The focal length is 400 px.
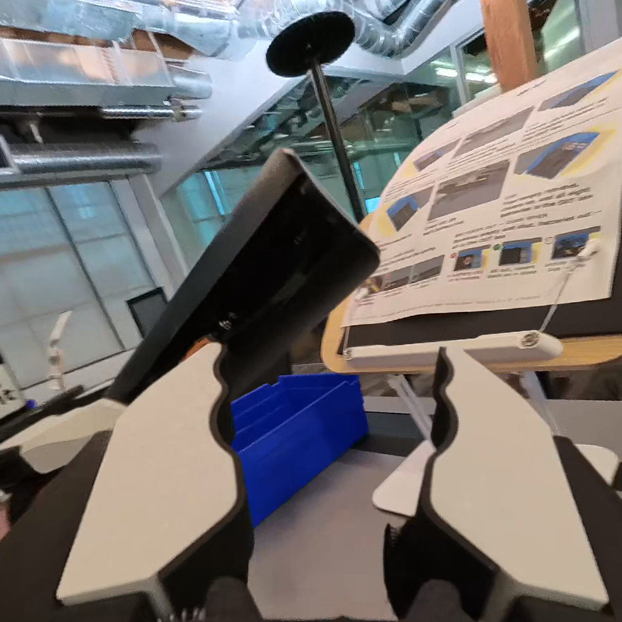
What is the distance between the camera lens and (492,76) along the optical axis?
13.102 feet

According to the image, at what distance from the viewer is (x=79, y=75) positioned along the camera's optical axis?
3349 millimetres

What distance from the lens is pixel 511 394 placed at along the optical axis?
0.097m

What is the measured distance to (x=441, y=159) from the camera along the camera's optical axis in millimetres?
522

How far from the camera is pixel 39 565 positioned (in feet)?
0.195

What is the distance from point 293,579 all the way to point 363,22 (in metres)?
3.741

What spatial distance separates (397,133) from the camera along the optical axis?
5089 millimetres

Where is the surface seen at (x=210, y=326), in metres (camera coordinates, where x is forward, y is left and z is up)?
(0.146, 0.035, -0.007)

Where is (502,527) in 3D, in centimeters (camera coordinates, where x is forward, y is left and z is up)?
(6.2, -3.3, -3.8)

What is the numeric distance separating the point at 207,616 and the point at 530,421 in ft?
0.251

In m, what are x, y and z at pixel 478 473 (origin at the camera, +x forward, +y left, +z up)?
(0.073, -0.033, -0.033)

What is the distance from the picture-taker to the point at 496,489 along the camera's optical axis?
70 millimetres

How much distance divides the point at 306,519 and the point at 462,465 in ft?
1.438

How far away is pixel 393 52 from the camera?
11.990 ft

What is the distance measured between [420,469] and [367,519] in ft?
0.317

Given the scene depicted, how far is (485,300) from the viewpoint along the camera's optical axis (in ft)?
1.156
